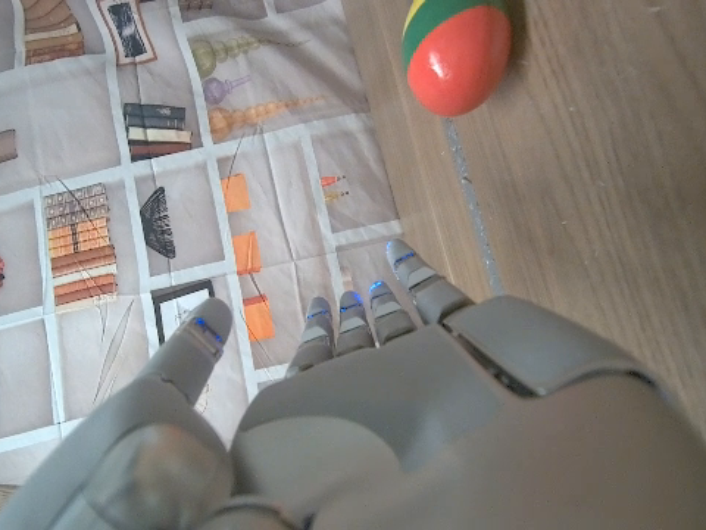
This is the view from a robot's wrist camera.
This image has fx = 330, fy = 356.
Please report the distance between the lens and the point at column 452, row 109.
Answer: Roughly 18.4 centimetres from the viewpoint.
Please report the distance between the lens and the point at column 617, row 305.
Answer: Roughly 16.0 centimetres from the viewpoint.
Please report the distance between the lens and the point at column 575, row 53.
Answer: Roughly 14.9 centimetres from the viewpoint.
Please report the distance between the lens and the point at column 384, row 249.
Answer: Roughly 53.5 centimetres from the viewpoint.
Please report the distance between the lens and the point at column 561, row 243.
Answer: Roughly 18.7 centimetres from the viewpoint.
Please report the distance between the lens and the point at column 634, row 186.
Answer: Roughly 13.7 centimetres from the viewpoint.
